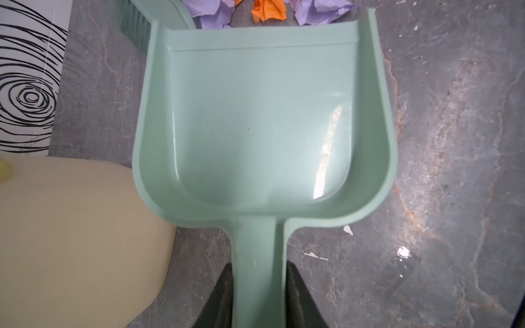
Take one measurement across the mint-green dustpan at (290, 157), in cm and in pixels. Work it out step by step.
Actual size ~ 13.4 cm
Edge pixels: (132, 168), (397, 150)
Apparent size = sqrt((397 - 132)**2 + (168 - 150)**2) = 266 px
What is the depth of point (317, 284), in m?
0.203
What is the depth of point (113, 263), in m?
0.178
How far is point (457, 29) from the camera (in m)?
0.163
